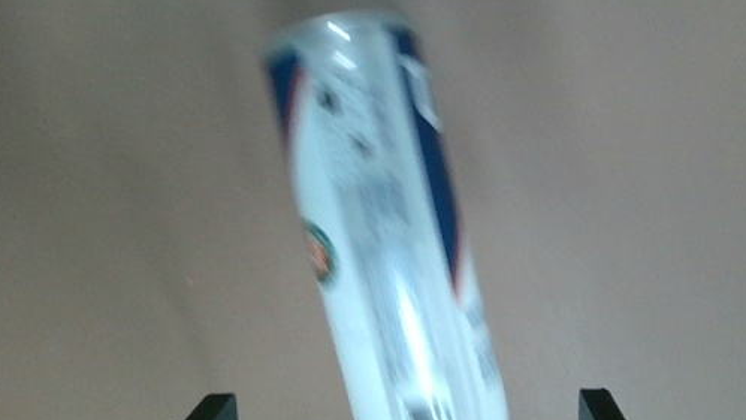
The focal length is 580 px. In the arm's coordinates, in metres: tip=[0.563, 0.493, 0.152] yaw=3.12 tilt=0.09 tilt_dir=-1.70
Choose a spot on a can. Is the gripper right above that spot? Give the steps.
Can: at (392, 262)
Spot straight below the gripper: (417, 334)
Offset right in the picture ≈ -0.010 m
Offset up in the picture ≈ 0.029 m
Picture right, in the arm's axes = (cos(yaw), sin(yaw)) = (cos(3.12), sin(3.12)) = (-1.000, 0.022)
Picture up, in the arm's axes = (-sin(yaw), cos(yaw)) = (-0.022, -1.000)
Move = offset right × picture right + offset up × picture up = -0.010 × (-1.000, 0.022) + 0.029 × (-0.022, -1.000) = (0.009, -0.029) m
Goal = tip + move = (0.563, 0.493) + (0.009, -0.029) = (0.572, 0.464) m
Length of the move = √(0.009² + (-0.029)²) = 0.030 m
Lined up (within 0.02 m)? 0.030 ≥ 0.02, so no
